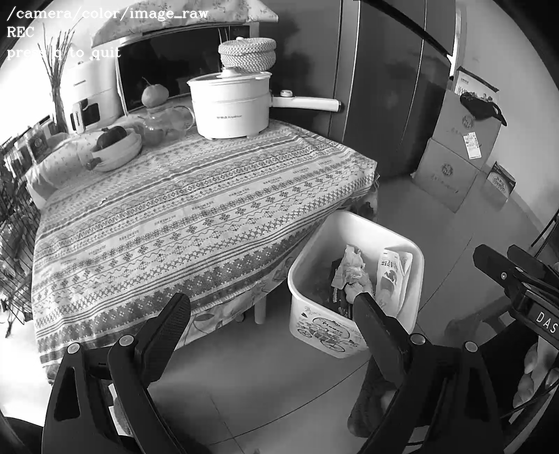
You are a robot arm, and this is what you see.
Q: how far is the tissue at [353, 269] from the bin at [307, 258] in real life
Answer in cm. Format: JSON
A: {"answer_cm": 10.6}
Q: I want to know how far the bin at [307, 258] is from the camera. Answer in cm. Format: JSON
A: {"answer_cm": 38.1}
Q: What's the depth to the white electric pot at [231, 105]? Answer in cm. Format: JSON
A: {"answer_cm": 45.9}
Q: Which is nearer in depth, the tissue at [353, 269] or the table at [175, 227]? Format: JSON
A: {"answer": "table"}
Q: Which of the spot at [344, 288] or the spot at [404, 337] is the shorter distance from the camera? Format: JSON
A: {"answer": "spot at [404, 337]"}
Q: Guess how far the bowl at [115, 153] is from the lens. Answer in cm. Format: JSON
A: {"answer_cm": 43.8}
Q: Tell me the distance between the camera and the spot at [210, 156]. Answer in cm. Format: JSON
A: {"answer_cm": 48.6}
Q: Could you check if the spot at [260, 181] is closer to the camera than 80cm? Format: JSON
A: {"answer": true}
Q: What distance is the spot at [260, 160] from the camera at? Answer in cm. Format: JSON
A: {"answer_cm": 47.0}
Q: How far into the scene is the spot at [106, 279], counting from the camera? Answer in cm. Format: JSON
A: {"answer_cm": 24.8}
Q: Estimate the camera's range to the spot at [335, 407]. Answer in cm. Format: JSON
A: {"answer_cm": 38.7}
